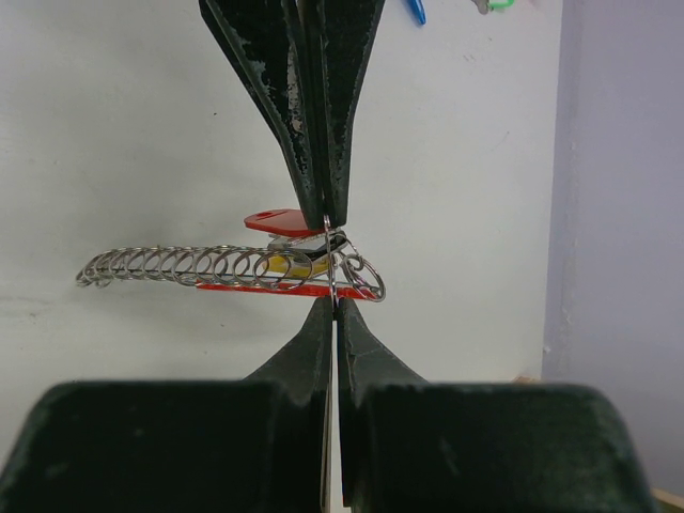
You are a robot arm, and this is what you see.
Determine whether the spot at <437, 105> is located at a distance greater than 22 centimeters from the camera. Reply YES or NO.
YES
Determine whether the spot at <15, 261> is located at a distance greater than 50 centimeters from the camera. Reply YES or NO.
NO
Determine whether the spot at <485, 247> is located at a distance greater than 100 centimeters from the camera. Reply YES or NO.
NO
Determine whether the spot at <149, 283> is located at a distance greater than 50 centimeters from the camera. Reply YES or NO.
NO
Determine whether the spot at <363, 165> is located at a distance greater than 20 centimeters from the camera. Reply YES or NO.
YES
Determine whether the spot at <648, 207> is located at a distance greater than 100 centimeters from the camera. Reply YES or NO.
NO
